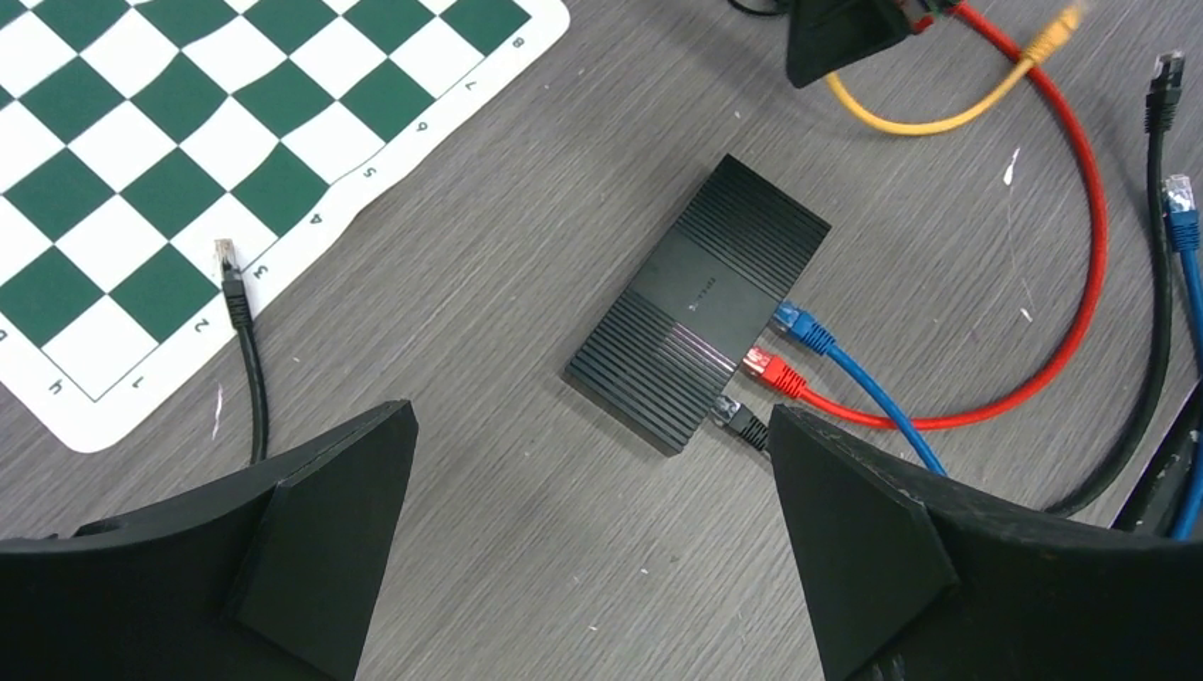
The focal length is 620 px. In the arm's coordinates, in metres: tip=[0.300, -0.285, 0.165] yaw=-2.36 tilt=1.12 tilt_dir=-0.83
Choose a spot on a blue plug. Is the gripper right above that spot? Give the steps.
Blue plug: pixel (807, 328)
Going straight down, the gripper lands at: (569, 457)
Offset right in the picture: about 0.116 m
Offset up in the picture: about 0.062 m
Picture right, in the arm's axes = (cos(yaw), sin(yaw)) = (cos(-2.36), sin(-2.36)) = (-0.710, -0.704)
Picture up, in the arm's axes = (-sin(yaw), cos(yaw)) = (0.704, -0.710)
Move = offset right * picture right + offset up * picture up = 0.116 * (-0.710, -0.704) + 0.062 * (0.704, -0.710) = (-0.039, -0.126) m
Target = tip + move = (0.300, -0.285) + (-0.039, -0.126) = (0.261, -0.411) m
Distance to move = sqrt((-0.039)^2 + (-0.126)^2) = 0.132 m
Lined up (within 0.02 m)? 0.132 >= 0.02, so no
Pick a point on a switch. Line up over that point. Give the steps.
Switch: pixel (718, 301)
Going straight down, the gripper lands at: (569, 457)
Offset right in the picture: about 0.070 m
Offset up in the picture: about 0.072 m
Picture right, in the arm's axes = (cos(yaw), sin(yaw)) = (cos(-2.36), sin(-2.36)) = (-0.710, -0.704)
Picture up, in the arm's axes = (-sin(yaw), cos(yaw)) = (0.704, -0.710)
Move = offset right * picture right + offset up * picture up = 0.070 * (-0.710, -0.704) + 0.072 * (0.704, -0.710) = (0.001, -0.100) m
Target = tip + move = (0.300, -0.285) + (0.001, -0.100) = (0.301, -0.385) m
Distance to move = sqrt(0.001^2 + (-0.100)^2) = 0.100 m
Lined up already (within 0.02 m)? 0.100 >= 0.02, so no
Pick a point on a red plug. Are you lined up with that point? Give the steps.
Red plug: pixel (773, 375)
Going straight down, the gripper lands at: (569, 457)
Offset right in the picture: about 0.098 m
Offset up in the picture: about 0.038 m
Picture right, in the arm's axes = (cos(yaw), sin(yaw)) = (cos(-2.36), sin(-2.36)) = (-0.710, -0.704)
Picture up, in the arm's axes = (-sin(yaw), cos(yaw)) = (0.704, -0.710)
Move = offset right * picture right + offset up * picture up = 0.098 * (-0.710, -0.704) + 0.038 * (0.704, -0.710) = (-0.043, -0.096) m
Target = tip + move = (0.300, -0.285) + (-0.043, -0.096) = (0.257, -0.381) m
Distance to move = sqrt((-0.043)^2 + (-0.096)^2) = 0.105 m
Lined up (within 0.02 m)? 0.105 >= 0.02, so no
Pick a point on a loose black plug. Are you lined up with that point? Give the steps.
Loose black plug: pixel (226, 270)
Going straight down, the gripper lands at: (569, 457)
Offset right in the picture: about -0.162 m
Offset up in the picture: about 0.085 m
Picture right, in the arm's axes = (cos(yaw), sin(yaw)) = (cos(-2.36), sin(-2.36)) = (-0.710, -0.704)
Picture up, in the arm's axes = (-sin(yaw), cos(yaw)) = (0.704, -0.710)
Move = offset right * picture right + offset up * picture up = -0.162 * (-0.710, -0.704) + 0.085 * (0.704, -0.710) = (0.175, 0.054) m
Target = tip + move = (0.300, -0.285) + (0.175, 0.054) = (0.475, -0.231) m
Distance to move = sqrt(0.175^2 + 0.054^2) = 0.183 m
Lined up (within 0.02 m)? 0.183 >= 0.02, so no
